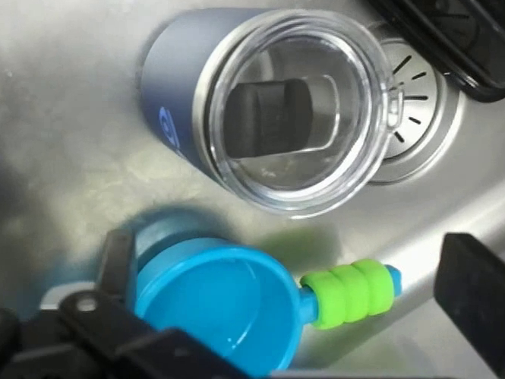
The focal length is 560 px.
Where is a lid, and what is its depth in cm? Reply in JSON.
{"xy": [299, 124], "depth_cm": 24.8}
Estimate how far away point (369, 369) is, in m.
0.40
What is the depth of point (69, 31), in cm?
30.7
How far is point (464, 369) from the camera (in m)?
0.37
